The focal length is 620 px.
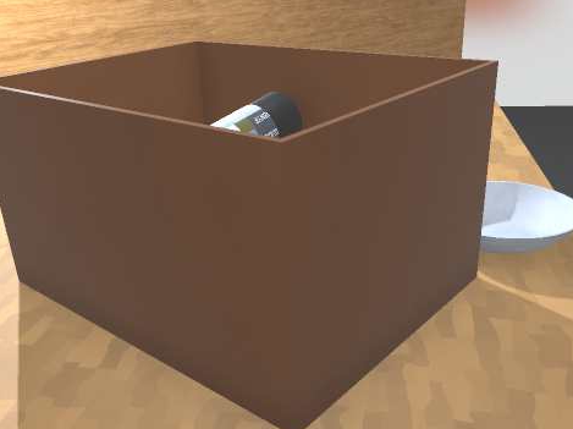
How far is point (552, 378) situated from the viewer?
0.495 metres

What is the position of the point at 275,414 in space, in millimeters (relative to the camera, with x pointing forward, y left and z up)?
(450, 8, -147)

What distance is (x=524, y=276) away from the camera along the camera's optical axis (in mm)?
648

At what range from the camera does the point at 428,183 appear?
0.515 meters

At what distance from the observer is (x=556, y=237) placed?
650 mm

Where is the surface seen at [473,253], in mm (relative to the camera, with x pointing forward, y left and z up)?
(629, -188, -40)

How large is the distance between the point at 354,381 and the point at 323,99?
0.334m

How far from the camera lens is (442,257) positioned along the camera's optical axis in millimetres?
572

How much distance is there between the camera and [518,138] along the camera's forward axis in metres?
1.103

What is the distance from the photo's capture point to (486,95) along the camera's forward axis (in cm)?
56.5

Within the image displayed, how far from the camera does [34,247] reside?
62.8 centimetres

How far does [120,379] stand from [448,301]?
31.8cm

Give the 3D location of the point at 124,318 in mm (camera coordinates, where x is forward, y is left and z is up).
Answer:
(553, 147, -94)

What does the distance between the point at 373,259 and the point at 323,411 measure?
4.77 inches

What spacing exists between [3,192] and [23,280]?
0.343 feet

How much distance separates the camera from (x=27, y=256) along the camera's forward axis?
0.647 metres
